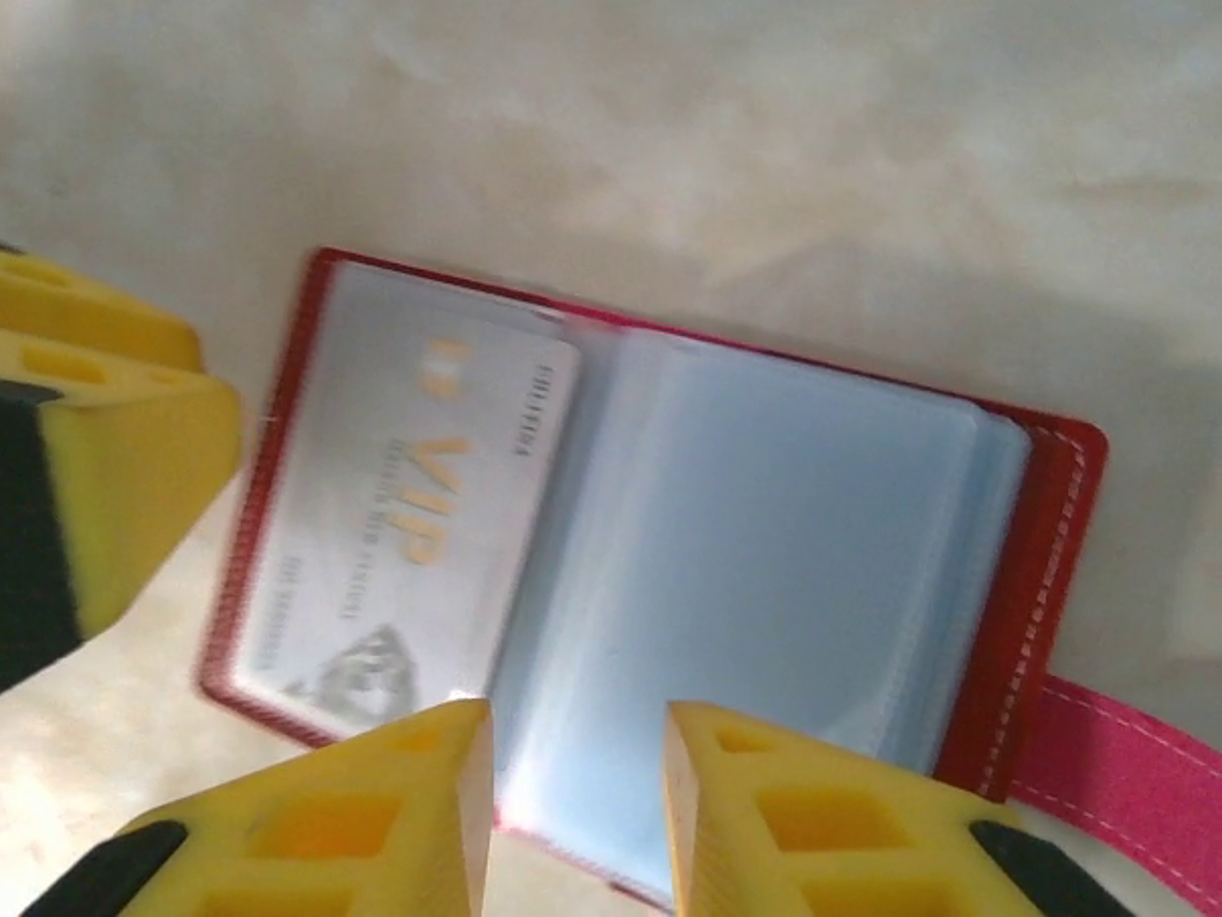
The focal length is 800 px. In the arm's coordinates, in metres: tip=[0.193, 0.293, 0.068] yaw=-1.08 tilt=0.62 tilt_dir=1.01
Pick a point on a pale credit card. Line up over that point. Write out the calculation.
Pale credit card: pixel (427, 420)
Where the gripper would land: (671, 659)
Gap right in the picture ≈ -0.049 m
Gap up in the picture ≈ 0.044 m
Picture right, in the arm's axes = (cos(yaw), sin(yaw)) = (cos(-1.08), sin(-1.08)) = (0.471, -0.882)
Picture up, in the arm's axes = (-sin(yaw), cos(yaw)) = (0.882, 0.471)
Move = gap right × picture right + gap up × picture up = -0.049 × (0.471, -0.882) + 0.044 × (0.882, 0.471) = (0.016, 0.064) m
Target = tip + move = (0.193, 0.293) + (0.016, 0.064) = (0.209, 0.357) m
Length of the move = √(0.016² + 0.064²) = 0.066 m
Lined up before moving (within 0.02 m)? 0.066 ≥ 0.02, so no
